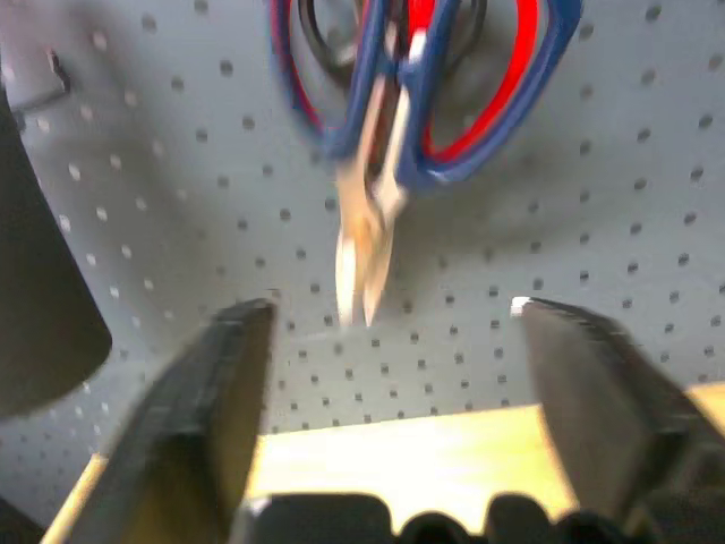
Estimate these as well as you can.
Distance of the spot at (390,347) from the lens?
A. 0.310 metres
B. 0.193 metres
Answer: A.
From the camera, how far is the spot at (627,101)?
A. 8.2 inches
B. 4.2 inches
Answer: A.
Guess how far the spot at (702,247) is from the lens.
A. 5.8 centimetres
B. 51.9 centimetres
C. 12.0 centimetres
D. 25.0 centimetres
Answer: D.
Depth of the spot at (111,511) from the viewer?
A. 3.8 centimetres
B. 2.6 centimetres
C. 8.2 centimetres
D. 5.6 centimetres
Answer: D.
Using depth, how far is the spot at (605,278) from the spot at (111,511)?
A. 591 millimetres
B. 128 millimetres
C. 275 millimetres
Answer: C.
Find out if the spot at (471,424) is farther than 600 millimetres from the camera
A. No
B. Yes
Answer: A.
